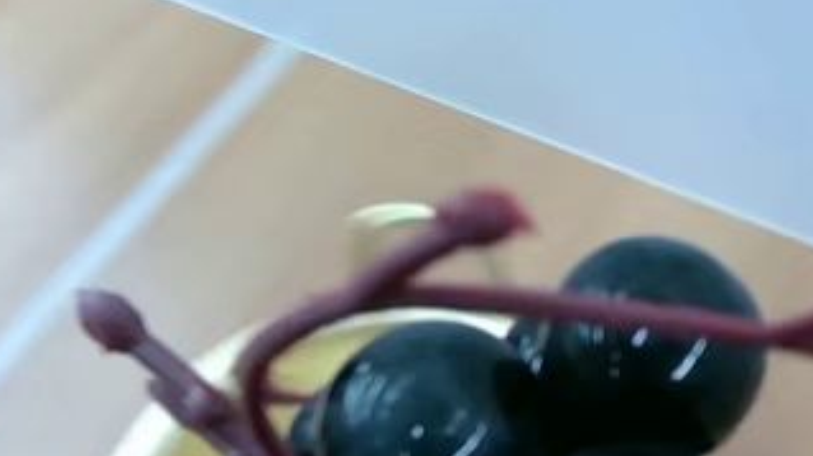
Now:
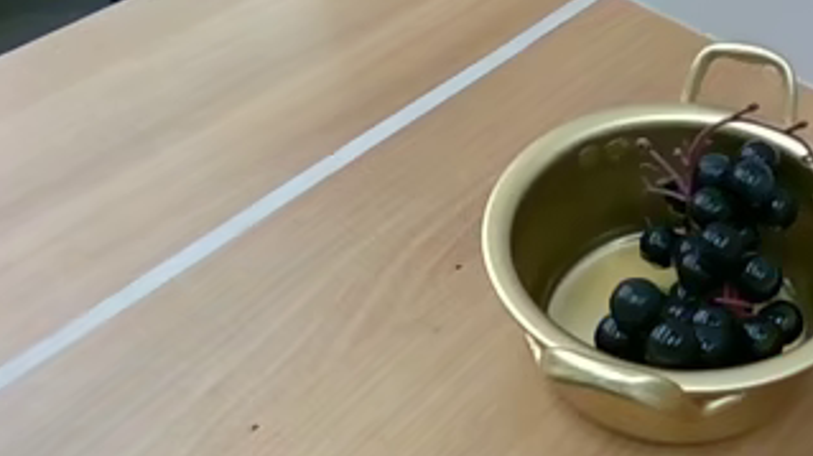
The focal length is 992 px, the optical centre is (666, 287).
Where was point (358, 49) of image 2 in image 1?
out of view
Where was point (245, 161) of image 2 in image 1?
out of view
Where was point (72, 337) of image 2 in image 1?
out of view
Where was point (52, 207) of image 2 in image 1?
out of view
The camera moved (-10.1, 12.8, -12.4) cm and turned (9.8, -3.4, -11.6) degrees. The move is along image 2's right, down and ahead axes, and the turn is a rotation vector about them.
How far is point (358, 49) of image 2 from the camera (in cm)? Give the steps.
In image 1: out of view, so can't triangulate
Depth ≈ 59.4 cm
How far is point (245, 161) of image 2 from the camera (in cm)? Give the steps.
In image 1: out of view, so can't triangulate
Depth ≈ 52.5 cm
